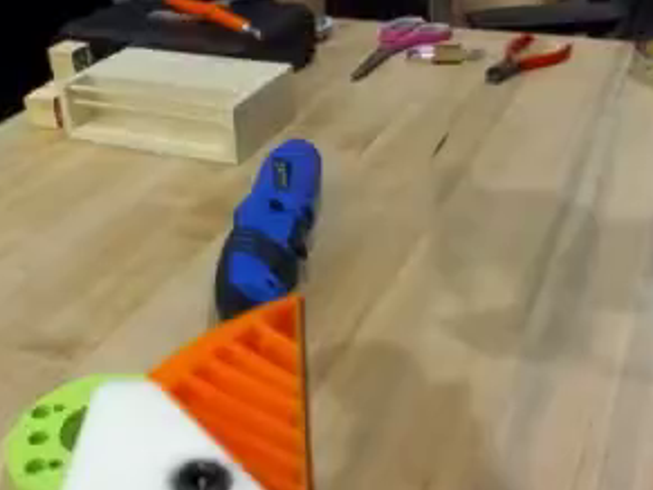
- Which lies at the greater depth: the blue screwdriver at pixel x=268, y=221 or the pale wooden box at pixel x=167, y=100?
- The pale wooden box is deeper.
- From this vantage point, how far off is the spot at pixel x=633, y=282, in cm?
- 52.0 cm or so.
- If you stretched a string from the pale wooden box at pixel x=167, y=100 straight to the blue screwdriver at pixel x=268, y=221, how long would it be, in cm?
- I'd say 23.9 cm.
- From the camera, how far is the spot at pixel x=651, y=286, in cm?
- 51.5 cm from the camera.
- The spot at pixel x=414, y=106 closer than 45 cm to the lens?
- no
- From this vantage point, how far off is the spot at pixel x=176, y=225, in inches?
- 23.8 in, roughly.
